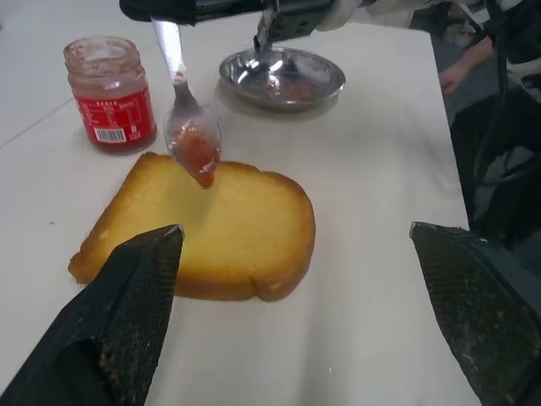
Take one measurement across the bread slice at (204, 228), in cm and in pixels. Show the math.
True size: about 13.5 cm
Edge pixels: (101, 215), (313, 242)
Size in pixels = sqrt((313 - 101)^2 + (242 - 215)^2) = 214 px
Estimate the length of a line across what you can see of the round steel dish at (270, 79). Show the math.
True size: about 13.3 cm
Edge pixels: (221, 79), (345, 79)
Size in pixels = 345 - 221 = 124 px
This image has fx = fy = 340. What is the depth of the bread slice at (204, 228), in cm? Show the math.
Distance = focal length * true size / size in pixels = 340 * 13.5 / 214 = 21.4 cm
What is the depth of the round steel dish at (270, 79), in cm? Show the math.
Distance = focal length * true size / size in pixels = 340 * 13.3 / 124 = 36.5 cm
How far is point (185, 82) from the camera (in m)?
0.167
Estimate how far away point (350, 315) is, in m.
0.192
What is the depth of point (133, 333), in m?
0.067
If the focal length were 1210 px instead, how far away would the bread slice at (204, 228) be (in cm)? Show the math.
Distance = focal length * true size / size in pixels = 1210 * 13.5 / 214 = 76.3 cm
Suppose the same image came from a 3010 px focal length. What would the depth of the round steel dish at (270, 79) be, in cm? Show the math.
Distance = focal length * true size / size in pixels = 3010 * 13.3 / 124 = 322.8 cm
